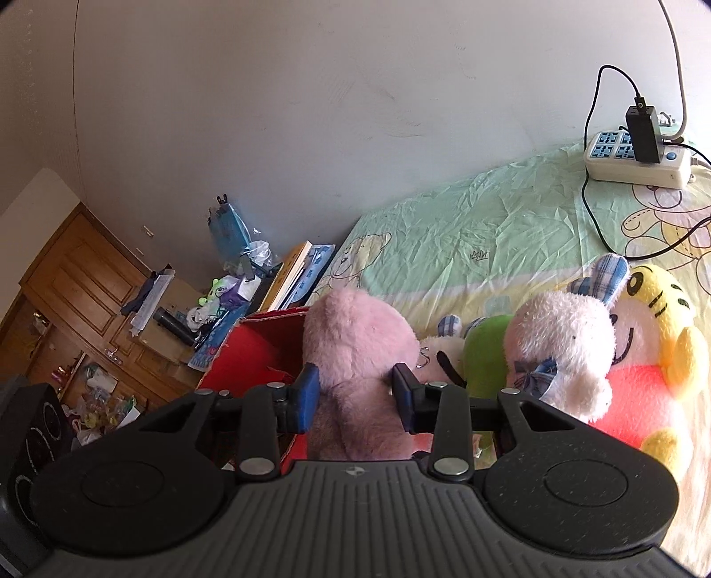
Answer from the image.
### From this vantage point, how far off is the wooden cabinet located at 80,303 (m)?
1.984 meters

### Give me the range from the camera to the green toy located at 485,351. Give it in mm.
247 millimeters

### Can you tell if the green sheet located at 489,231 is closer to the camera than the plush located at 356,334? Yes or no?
No

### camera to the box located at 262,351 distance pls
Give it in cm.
52.6 centimeters

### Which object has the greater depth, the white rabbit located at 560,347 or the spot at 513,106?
The spot at 513,106

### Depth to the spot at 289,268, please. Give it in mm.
813 millimeters

